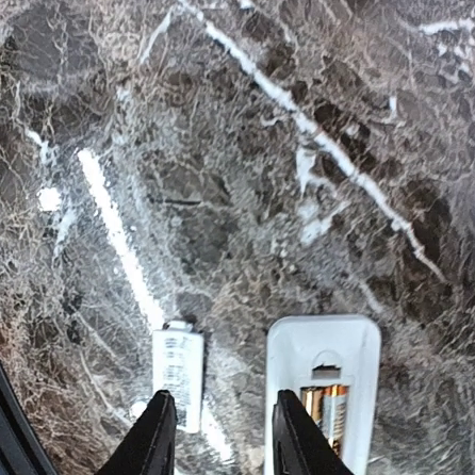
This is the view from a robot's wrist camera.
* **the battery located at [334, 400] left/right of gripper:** Right.
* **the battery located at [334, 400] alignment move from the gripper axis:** 5 centimeters right / 4 centimeters down.
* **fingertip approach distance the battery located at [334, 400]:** 3 centimeters.
